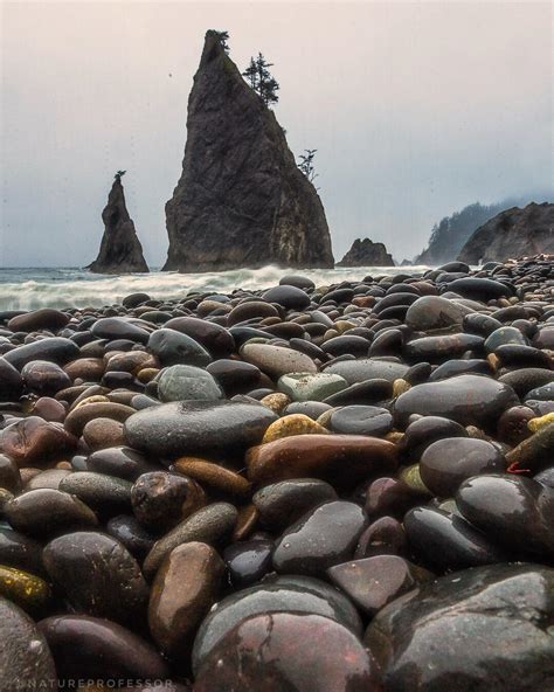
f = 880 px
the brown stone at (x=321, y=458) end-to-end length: 5.0 inches
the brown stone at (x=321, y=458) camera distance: 29.4 inches
